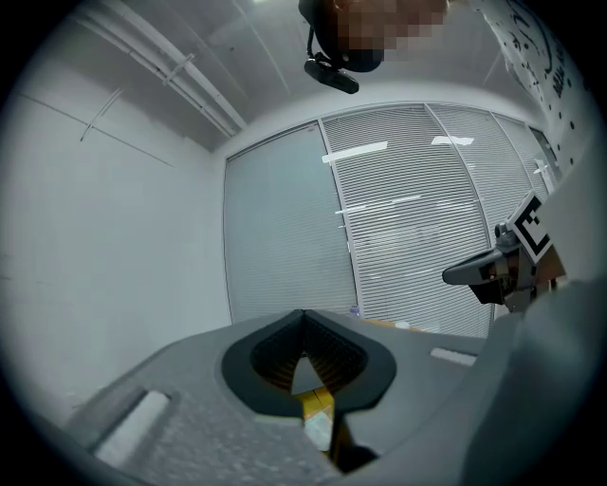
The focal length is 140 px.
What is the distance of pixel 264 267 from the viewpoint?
3.669ft

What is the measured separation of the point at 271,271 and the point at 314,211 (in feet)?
1.896

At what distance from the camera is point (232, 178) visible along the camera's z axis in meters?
1.373

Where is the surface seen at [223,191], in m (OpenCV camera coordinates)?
(-0.880, -0.524, 1.365)

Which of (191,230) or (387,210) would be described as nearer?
(387,210)

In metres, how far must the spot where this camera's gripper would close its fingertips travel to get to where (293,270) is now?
0.957

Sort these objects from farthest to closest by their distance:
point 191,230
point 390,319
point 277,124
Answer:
point 277,124, point 191,230, point 390,319

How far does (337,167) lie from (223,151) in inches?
58.21

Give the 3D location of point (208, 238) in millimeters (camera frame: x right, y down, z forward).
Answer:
(-989, -14, 1288)

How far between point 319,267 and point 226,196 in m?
1.200

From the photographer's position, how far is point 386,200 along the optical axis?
3.027 feet

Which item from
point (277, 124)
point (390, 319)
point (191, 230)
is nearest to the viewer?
point (390, 319)

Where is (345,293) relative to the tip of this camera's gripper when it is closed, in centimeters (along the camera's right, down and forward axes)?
(26.6, 31.3, 81.1)

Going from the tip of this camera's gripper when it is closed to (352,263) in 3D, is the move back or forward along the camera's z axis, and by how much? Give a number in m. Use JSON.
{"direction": "forward", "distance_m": 0.808}

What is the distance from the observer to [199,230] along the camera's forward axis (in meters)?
1.220

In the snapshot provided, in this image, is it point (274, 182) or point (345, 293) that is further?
point (274, 182)

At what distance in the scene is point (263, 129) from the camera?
135.9 cm

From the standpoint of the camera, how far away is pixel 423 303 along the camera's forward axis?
0.758 metres

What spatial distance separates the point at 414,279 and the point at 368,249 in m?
0.386

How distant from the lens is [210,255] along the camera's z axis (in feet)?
4.091

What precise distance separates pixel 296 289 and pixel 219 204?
3.772 ft

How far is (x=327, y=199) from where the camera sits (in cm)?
104.7

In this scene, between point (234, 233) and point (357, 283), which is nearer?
point (357, 283)

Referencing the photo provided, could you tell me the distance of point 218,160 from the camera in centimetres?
149.0

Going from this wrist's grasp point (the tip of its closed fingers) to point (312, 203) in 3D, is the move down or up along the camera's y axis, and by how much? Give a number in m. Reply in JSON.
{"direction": "up", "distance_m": 0.335}

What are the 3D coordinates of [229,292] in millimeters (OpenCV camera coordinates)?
(-697, 488, 1185)

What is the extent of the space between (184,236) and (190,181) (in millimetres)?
615
